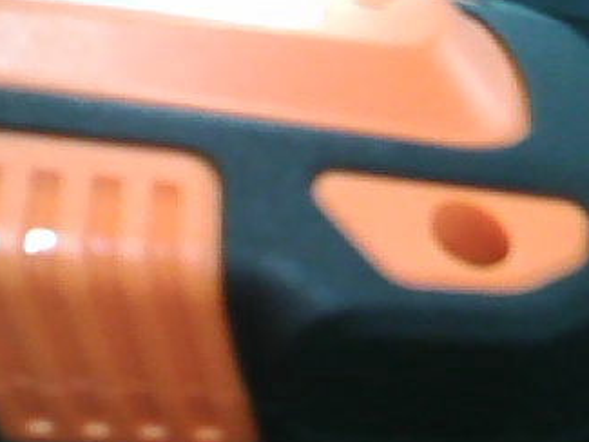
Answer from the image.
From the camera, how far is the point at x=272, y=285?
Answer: 59 mm
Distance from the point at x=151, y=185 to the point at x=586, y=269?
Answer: 30 mm
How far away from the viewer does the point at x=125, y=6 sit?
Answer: 74 mm
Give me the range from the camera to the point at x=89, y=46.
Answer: 69 mm
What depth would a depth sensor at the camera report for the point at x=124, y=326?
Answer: 61 mm
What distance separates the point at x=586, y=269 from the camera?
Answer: 61 mm
